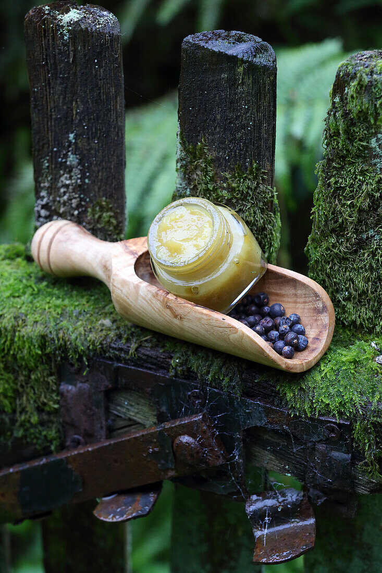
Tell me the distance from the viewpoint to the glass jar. Somewhere near 0.422 m.
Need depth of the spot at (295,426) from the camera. It's 0.432 m away.
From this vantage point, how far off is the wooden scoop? Roughly 0.433 m from the viewpoint.
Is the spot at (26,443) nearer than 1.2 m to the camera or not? yep
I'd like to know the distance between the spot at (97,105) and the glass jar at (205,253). Looks like 0.162 m.
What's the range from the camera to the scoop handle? Close to 0.508 m.
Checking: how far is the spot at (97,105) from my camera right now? Estimated at 0.516 m.
